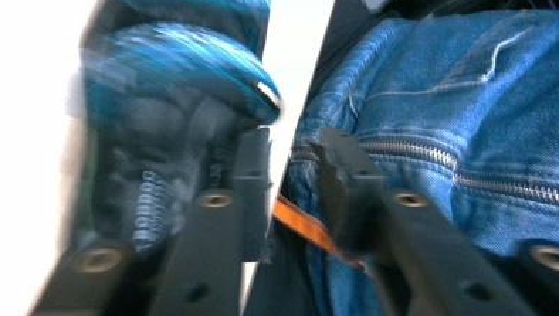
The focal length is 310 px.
What's the range from the camera to point x=417, y=106, in cm?
=> The depth is 22.0cm.
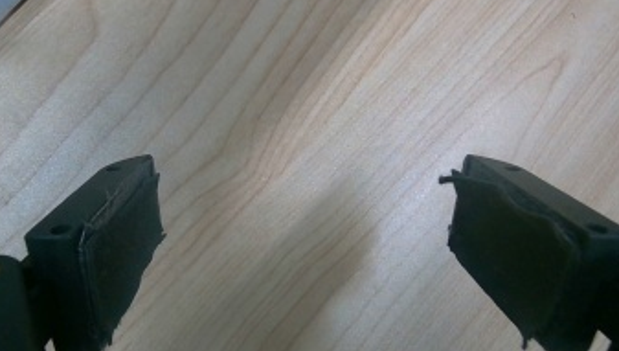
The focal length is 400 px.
What's the range from the camera to point x=326, y=269, in cm?
=> The depth is 12.7cm.
